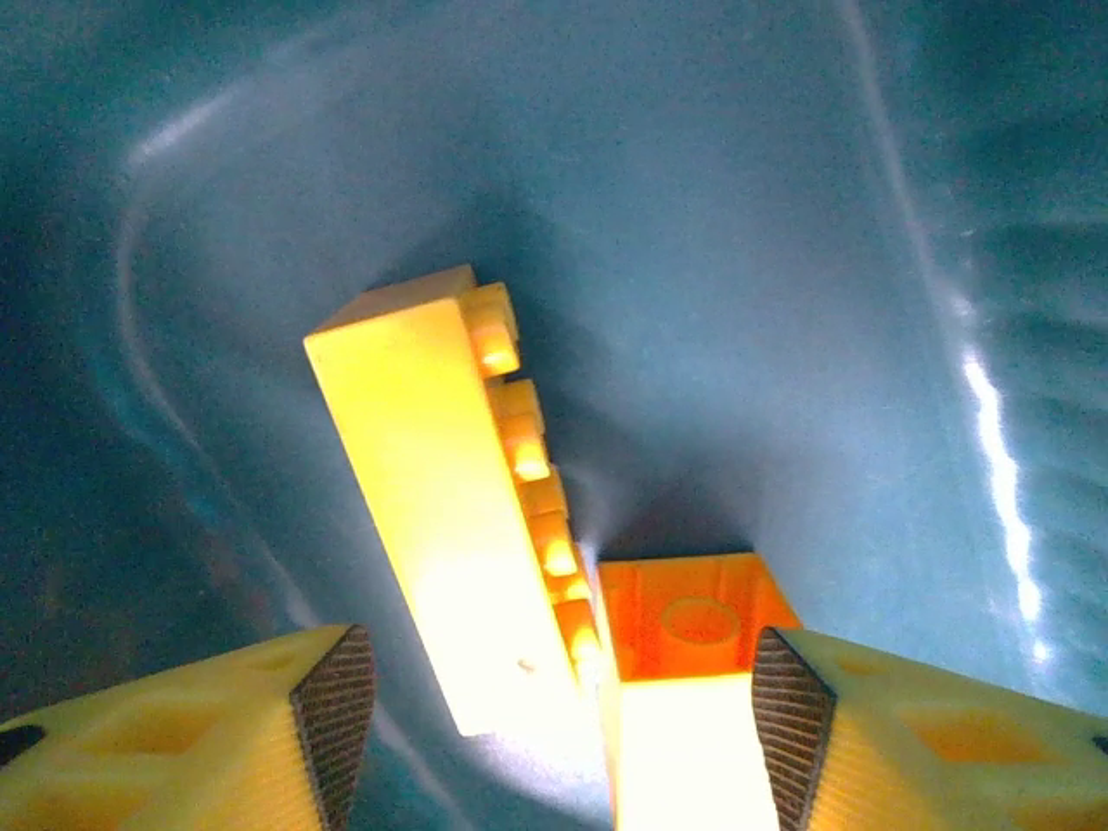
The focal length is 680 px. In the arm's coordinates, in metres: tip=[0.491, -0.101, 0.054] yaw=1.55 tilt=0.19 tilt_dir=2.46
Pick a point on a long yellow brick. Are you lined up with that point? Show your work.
Long yellow brick: at (433, 502)
Where the gripper would land: (556, 620)
Gap right in the picture ≈ -0.017 m
Gap up in the picture ≈ 0.020 m
Picture right, in the arm's axes = (cos(yaw), sin(yaw)) = (cos(1.55), sin(1.55)) = (0.021, 1.000)
Picture up, in the arm's axes = (-sin(yaw), cos(yaw)) = (-1.000, 0.021)
Move = gap right × picture right + gap up × picture up = -0.017 × (0.021, 1.000) + 0.020 × (-1.000, 0.021) = (-0.020, -0.017) m
Goal = tip + move = (0.491, -0.101) + (-0.020, -0.017) = (0.471, -0.118) m
Distance to move = √((-0.020)² + (-0.017)²) = 0.026 m
Lined up (within 0.02 m)? 0.026 ≥ 0.02, so no
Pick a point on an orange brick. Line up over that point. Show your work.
Orange brick: at (693, 615)
Where the gripper would land: (556, 620)
Gap right in the picture ≈ 0.024 m
Gap up in the picture ≈ -0.006 m
Picture right, in the arm's axes = (cos(yaw), sin(yaw)) = (cos(1.55), sin(1.55)) = (0.021, 1.000)
Picture up, in the arm's axes = (-sin(yaw), cos(yaw)) = (-1.000, 0.021)
Move = gap right × picture right + gap up × picture up = 0.024 × (0.021, 1.000) + (-0.006) × (-1.000, 0.021) = (0.007, 0.024) m
Goal = tip + move = (0.491, -0.101) + (0.007, 0.024) = (0.498, -0.077) m
Distance to move = √(0.007² + 0.024²) = 0.025 m
Lined up before the move (within 0.02 m)? 0.025 ≥ 0.02, so no
